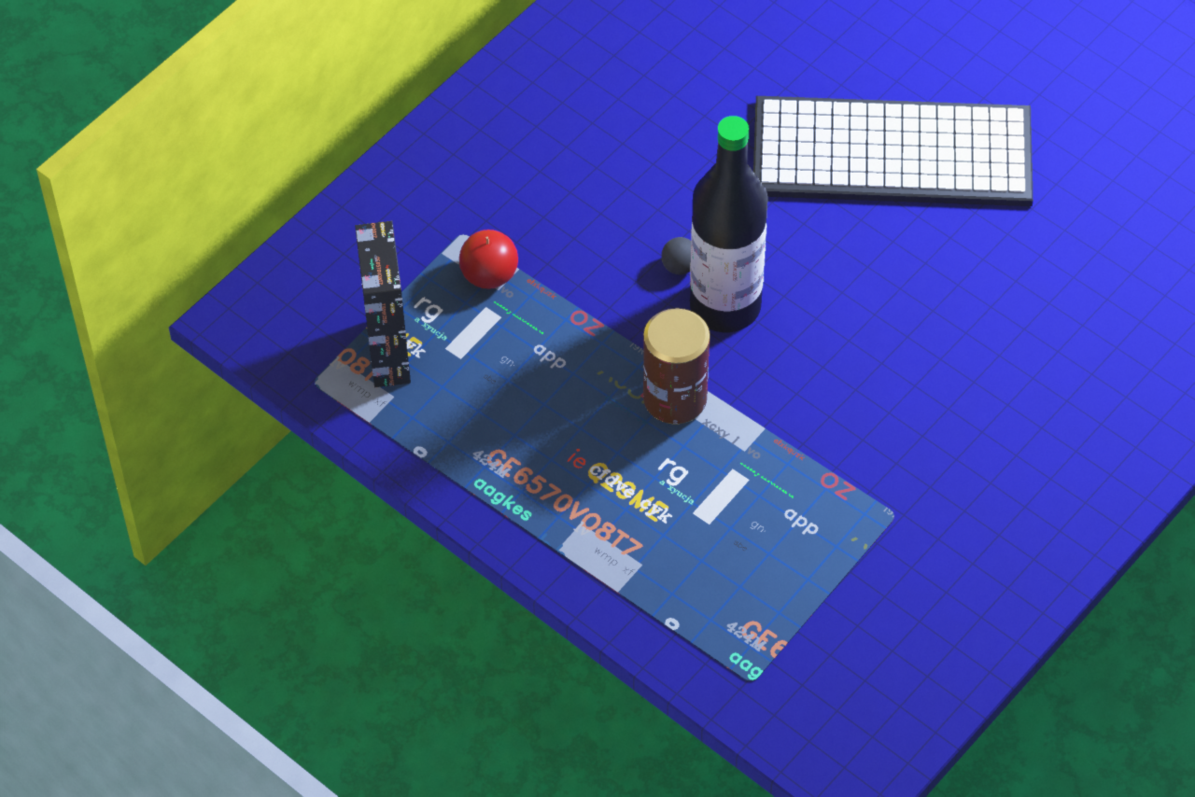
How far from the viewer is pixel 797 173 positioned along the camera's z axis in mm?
3522

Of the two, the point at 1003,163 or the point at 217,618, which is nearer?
the point at 1003,163

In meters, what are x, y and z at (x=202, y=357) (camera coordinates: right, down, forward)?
(-0.416, -0.043, 3.435)

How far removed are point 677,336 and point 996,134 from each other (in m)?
0.500

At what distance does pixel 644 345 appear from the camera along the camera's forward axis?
328.7cm

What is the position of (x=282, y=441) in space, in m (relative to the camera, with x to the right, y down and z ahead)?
(-0.398, 0.055, 4.122)

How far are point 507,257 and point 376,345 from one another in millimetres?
187

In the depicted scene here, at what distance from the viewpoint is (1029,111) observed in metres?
3.569

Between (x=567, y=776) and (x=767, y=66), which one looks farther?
(x=567, y=776)

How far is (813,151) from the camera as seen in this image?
139.44 inches

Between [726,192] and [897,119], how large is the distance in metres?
0.380

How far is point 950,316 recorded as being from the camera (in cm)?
343.9

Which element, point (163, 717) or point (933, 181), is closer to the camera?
point (163, 717)

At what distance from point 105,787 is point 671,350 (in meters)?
0.751

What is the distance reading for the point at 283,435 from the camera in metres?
4.121

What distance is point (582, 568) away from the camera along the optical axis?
3.276 meters

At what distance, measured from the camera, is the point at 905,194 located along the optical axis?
11.517ft

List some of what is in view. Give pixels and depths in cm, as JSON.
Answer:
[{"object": "bottle", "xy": [728, 235], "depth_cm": 328.5}, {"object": "can", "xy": [676, 366], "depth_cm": 327.1}]
